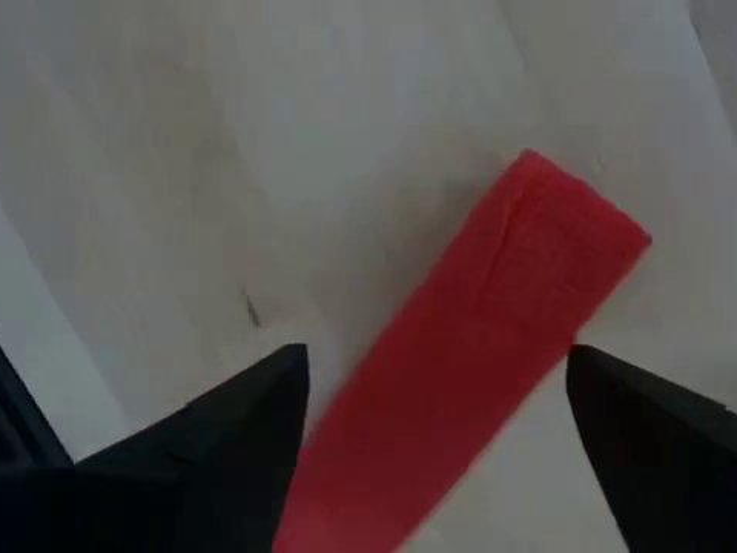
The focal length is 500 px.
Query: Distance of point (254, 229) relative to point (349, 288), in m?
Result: 0.04
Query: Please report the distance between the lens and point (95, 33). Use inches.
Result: 6
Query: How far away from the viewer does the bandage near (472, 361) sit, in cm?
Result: 12
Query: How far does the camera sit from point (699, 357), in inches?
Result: 6
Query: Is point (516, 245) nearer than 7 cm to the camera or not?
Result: no
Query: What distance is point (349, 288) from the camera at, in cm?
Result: 16
